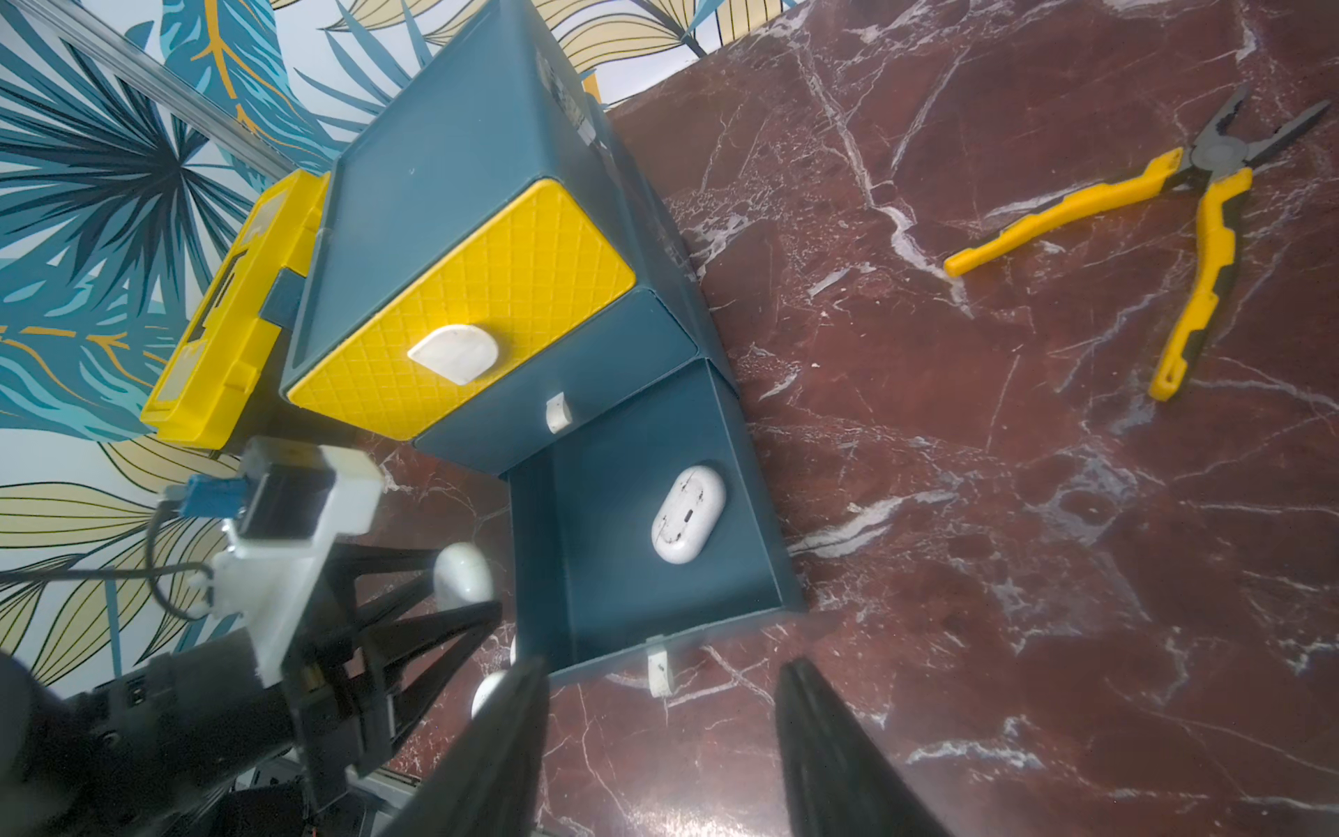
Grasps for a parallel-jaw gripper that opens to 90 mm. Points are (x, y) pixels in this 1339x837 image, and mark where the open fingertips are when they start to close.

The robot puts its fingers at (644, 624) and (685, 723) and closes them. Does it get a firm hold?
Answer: Yes

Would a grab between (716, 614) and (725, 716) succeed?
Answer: No

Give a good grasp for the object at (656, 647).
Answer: [[670, 618], [675, 716]]

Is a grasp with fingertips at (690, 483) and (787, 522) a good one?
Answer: No

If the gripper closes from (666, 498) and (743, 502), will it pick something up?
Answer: Yes

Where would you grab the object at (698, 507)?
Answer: [[658, 488], [743, 552]]

